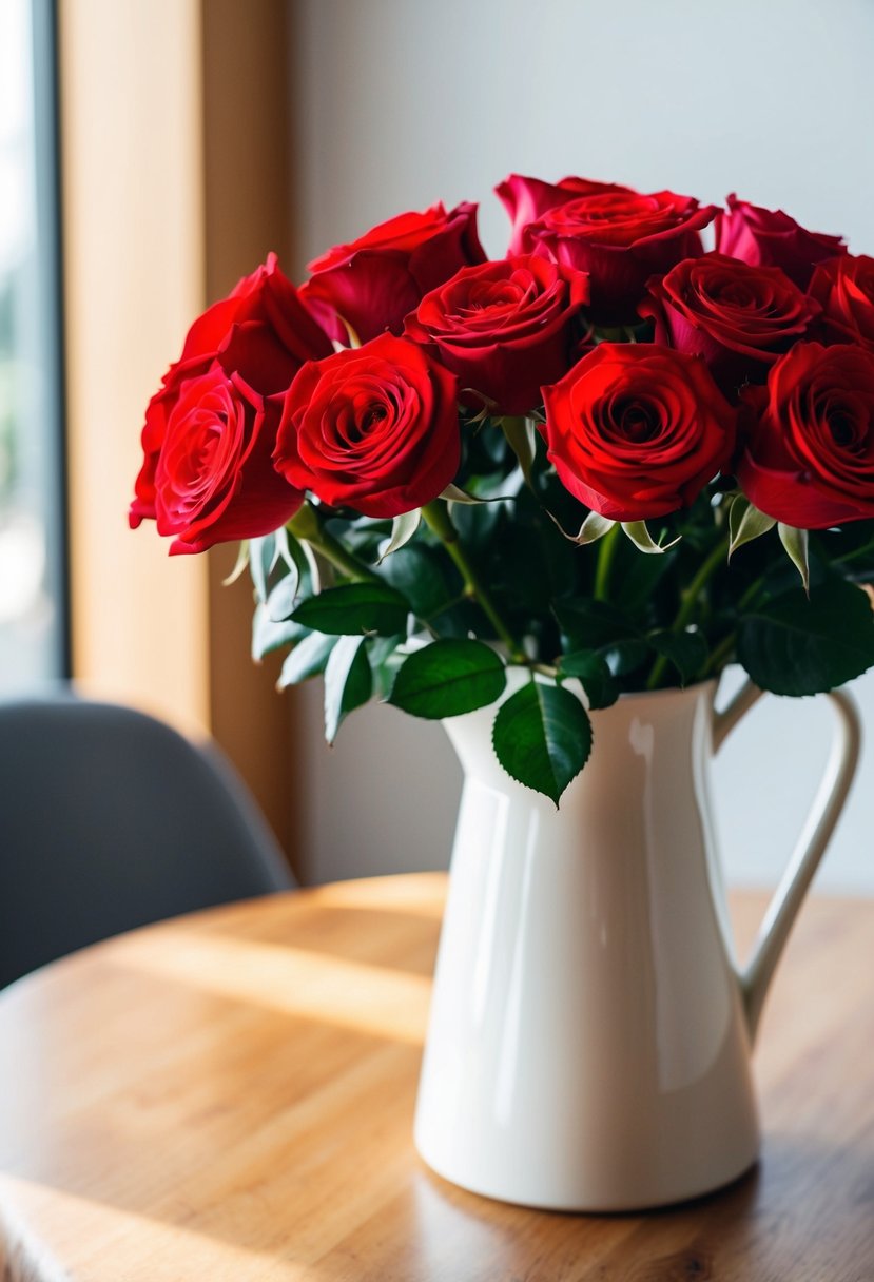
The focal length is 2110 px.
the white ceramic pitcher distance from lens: 0.854 meters.
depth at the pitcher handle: 0.920 meters.
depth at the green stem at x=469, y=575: 0.842 meters.
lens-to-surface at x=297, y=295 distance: 0.831 meters.
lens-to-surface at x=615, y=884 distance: 0.855 meters.
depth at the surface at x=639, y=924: 0.857 meters.
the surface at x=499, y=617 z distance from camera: 0.852 meters.
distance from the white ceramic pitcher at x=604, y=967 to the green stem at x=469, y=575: 0.168 meters.
